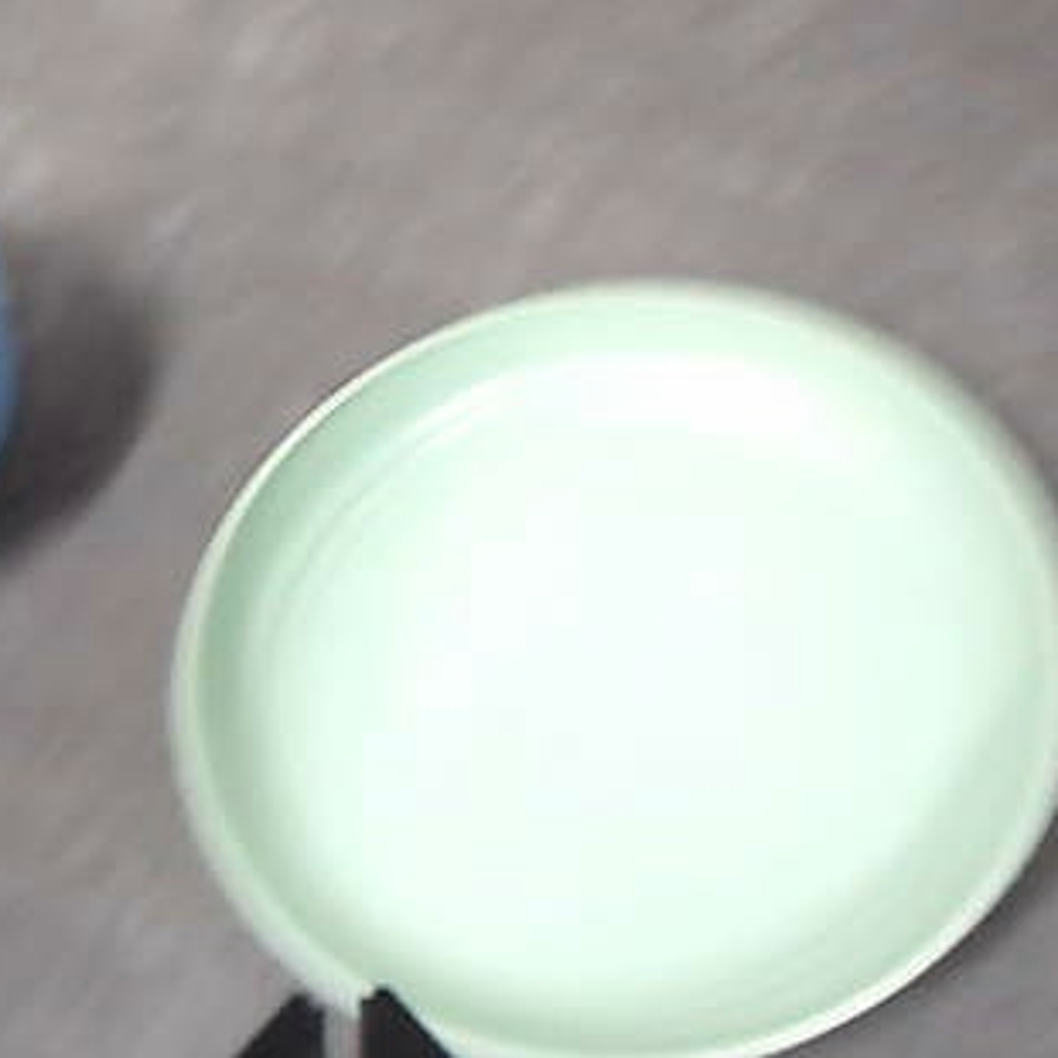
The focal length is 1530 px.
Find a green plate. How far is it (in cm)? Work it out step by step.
Position in the image: (633, 674)
Endpoints: (222, 886), (1037, 478)
Apparent size = √((1037 - 222)² + (886 - 478)²) = 911 px
Actual size ≈ 20.4 cm
Distance = focal length × actual size / apparent size = 1530 × 20.4 / 911 = 34.3 cm
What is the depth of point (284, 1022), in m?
0.116
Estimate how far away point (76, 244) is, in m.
0.488
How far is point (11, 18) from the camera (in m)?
0.546
